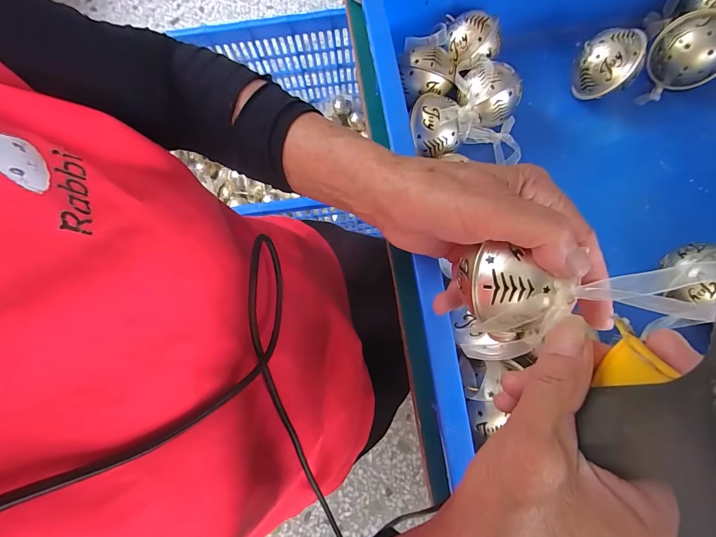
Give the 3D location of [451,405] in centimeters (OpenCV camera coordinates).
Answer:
(5.9, 8.6, 22.5)

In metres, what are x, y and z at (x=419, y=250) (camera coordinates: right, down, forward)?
(0.038, -0.011, 0.220)

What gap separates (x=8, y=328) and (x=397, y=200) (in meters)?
0.162

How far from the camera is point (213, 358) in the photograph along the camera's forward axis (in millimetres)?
204

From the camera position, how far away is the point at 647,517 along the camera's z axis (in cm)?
11.5

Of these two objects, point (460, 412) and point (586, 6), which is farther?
point (586, 6)

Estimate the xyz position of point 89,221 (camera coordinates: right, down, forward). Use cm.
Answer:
(-12.3, -2.2, 16.3)

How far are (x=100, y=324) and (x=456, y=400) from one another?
0.196 metres

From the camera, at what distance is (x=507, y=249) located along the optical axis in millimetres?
172

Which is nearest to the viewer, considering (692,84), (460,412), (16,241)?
(16,241)

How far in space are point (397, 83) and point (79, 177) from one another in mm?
226

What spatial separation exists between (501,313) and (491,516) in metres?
0.084

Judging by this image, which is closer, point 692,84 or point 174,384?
point 174,384

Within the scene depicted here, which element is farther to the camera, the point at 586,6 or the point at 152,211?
the point at 586,6

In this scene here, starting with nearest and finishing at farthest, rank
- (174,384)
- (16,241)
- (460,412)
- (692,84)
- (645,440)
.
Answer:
1. (645,440)
2. (16,241)
3. (174,384)
4. (460,412)
5. (692,84)

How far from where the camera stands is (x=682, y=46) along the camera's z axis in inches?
12.07

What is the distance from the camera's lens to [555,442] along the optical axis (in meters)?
0.129

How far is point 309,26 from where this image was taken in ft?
2.696

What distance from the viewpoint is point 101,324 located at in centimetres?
15.2

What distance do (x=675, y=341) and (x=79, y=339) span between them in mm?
233

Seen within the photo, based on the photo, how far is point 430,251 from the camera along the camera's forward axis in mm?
219

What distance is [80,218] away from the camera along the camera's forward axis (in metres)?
0.161

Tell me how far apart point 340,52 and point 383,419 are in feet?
2.826
